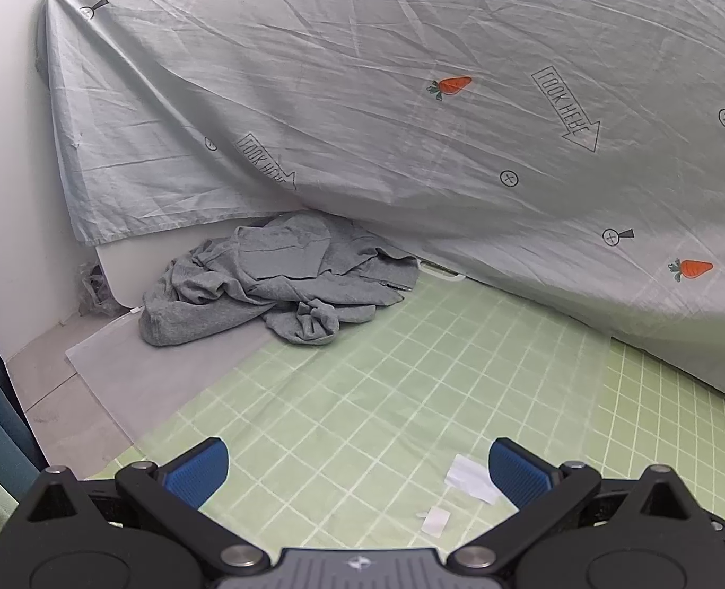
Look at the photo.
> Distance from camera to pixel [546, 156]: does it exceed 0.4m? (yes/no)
Yes.
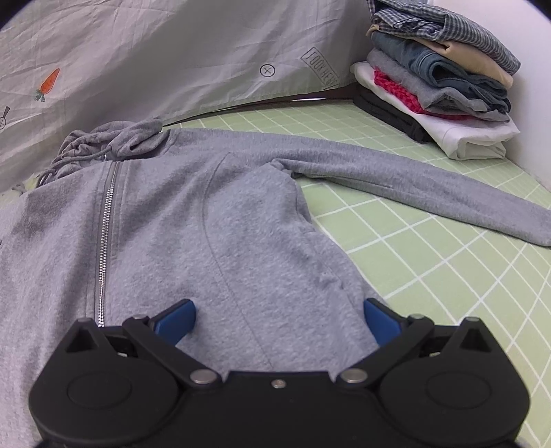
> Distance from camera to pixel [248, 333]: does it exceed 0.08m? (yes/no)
Yes.
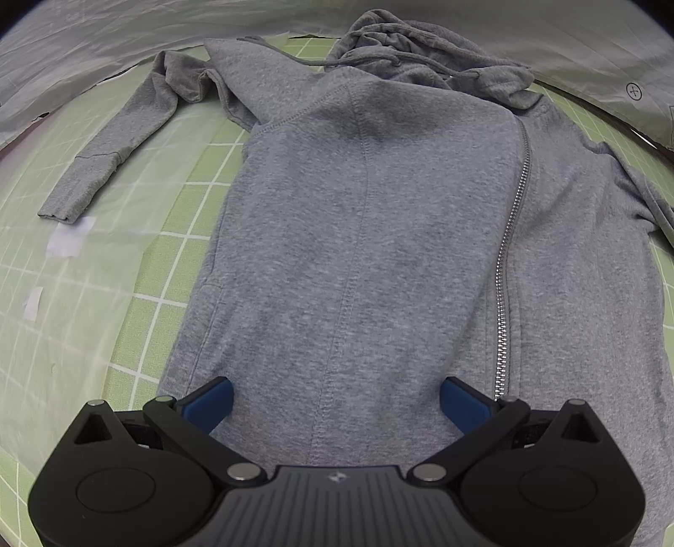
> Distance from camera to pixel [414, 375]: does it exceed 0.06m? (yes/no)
Yes.
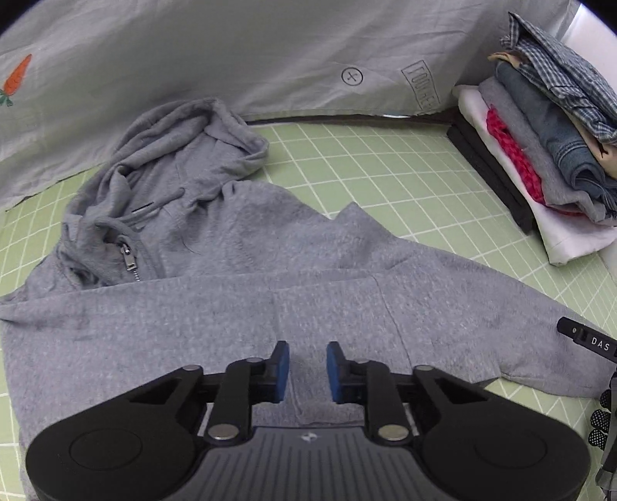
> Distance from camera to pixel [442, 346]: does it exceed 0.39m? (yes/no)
No.
